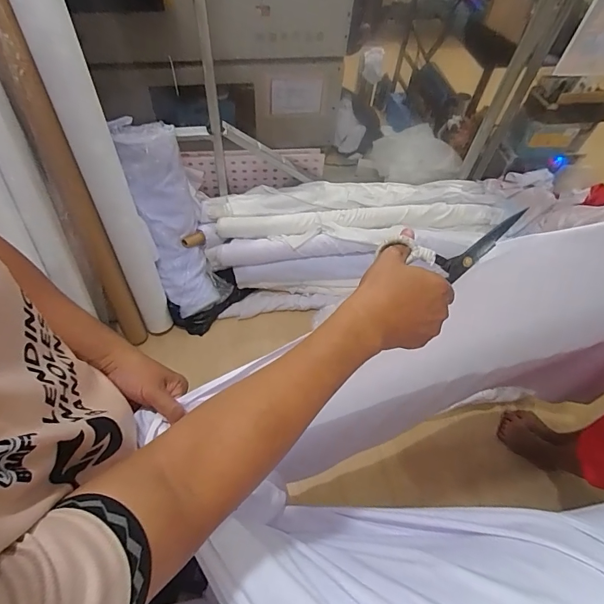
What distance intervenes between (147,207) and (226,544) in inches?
53.06

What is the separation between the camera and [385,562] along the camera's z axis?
492mm

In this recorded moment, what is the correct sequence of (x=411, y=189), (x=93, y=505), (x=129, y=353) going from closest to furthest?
1. (x=93, y=505)
2. (x=129, y=353)
3. (x=411, y=189)

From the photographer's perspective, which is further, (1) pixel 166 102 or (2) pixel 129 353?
(1) pixel 166 102

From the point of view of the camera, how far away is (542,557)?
0.479m

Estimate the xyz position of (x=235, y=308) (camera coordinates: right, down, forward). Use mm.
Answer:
(-298, 28, 1756)

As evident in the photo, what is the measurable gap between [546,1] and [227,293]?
1.664 m

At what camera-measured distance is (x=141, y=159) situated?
1.415 metres

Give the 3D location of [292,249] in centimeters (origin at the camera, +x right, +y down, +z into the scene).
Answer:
(-3.8, -22.3, 163.8)

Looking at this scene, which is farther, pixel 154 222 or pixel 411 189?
pixel 411 189

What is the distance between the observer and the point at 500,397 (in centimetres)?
152.5

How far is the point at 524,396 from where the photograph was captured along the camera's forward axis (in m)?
1.582

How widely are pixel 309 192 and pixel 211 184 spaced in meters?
0.443

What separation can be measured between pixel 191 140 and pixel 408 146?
1.056m

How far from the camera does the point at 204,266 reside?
169.4cm

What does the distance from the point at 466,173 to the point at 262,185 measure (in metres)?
0.972

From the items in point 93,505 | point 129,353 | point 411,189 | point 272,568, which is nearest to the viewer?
point 93,505

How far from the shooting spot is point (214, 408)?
0.354m

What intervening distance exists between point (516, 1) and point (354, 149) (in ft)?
3.575

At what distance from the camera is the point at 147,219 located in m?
1.513

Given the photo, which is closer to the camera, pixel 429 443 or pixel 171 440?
pixel 171 440

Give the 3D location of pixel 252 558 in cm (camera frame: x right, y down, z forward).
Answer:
(-5.3, 27.7, 42.2)

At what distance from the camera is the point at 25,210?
114.6 cm
